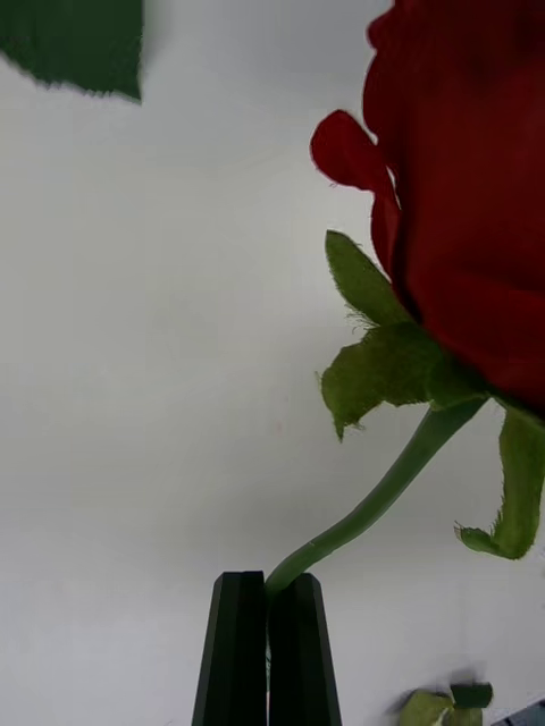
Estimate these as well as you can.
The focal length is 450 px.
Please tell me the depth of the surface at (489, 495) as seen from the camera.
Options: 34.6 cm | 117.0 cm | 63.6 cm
34.6 cm
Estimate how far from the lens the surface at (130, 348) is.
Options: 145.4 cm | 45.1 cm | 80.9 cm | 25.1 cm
25.1 cm
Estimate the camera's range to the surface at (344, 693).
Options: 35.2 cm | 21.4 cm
35.2 cm
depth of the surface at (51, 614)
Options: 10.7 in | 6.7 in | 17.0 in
10.7 in
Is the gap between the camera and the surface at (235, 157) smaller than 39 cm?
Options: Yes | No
Yes
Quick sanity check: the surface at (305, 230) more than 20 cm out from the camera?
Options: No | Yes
Yes
